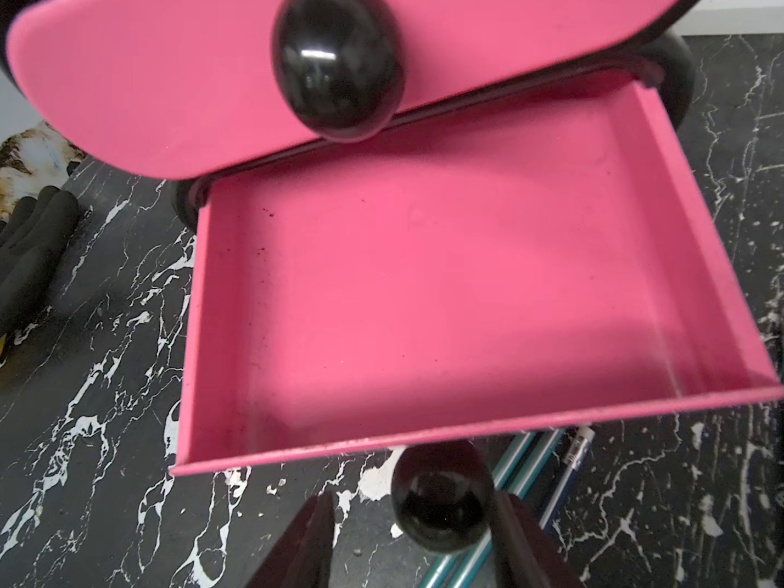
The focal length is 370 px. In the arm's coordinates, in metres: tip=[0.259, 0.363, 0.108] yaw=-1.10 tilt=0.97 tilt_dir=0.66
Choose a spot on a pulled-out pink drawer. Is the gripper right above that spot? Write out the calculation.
Pulled-out pink drawer: at (474, 274)
Going straight down, the gripper lands at: (468, 511)
Error right in the picture ≈ 0.018 m
Error up in the picture ≈ 0.073 m
Picture right, in the arm's axes = (cos(yaw), sin(yaw)) = (cos(-1.10), sin(-1.10)) = (0.454, -0.891)
Picture up, in the arm's axes = (-sin(yaw), cos(yaw)) = (0.891, 0.454)
Move = error right × picture right + error up × picture up = 0.018 × (0.454, -0.891) + 0.073 × (0.891, 0.454) = (0.073, 0.017) m
Goal = tip + move = (0.259, 0.363) + (0.073, 0.017) = (0.332, 0.380) m
Distance to move = √(0.073² + 0.017²) = 0.075 m
Lined up (within 0.02 m)? 0.075 ≥ 0.02, so no
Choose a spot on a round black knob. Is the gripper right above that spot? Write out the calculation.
Round black knob: at (335, 35)
Going straight down, the gripper lands at: (468, 511)
Error right in the picture ≈ 0.001 m
Error up in the picture ≈ 0.083 m
Picture right, in the arm's axes = (cos(yaw), sin(yaw)) = (cos(-1.10), sin(-1.10)) = (0.454, -0.891)
Picture up, in the arm's axes = (-sin(yaw), cos(yaw)) = (0.891, 0.454)
Move = error right × picture right + error up × picture up = 0.001 × (0.454, -0.891) + 0.083 × (0.891, 0.454) = (0.074, 0.037) m
Goal = tip + move = (0.259, 0.363) + (0.074, 0.037) = (0.333, 0.400) m
Distance to move = √(0.074² + 0.037²) = 0.083 m
Lined up (within 0.02 m)? 0.083 ≥ 0.02, so no
